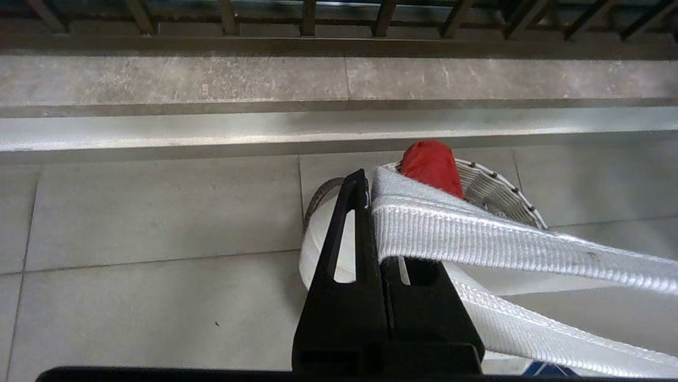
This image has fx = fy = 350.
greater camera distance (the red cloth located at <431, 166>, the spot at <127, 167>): The spot at <127, 167>
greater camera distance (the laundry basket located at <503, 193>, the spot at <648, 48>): The spot at <648, 48>
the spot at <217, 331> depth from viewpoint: 72.6 cm
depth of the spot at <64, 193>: 76.7 cm
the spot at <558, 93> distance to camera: 69.6 cm
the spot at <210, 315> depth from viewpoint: 73.5 cm
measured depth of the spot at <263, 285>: 77.1 cm
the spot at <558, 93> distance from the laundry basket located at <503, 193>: 30.5 cm
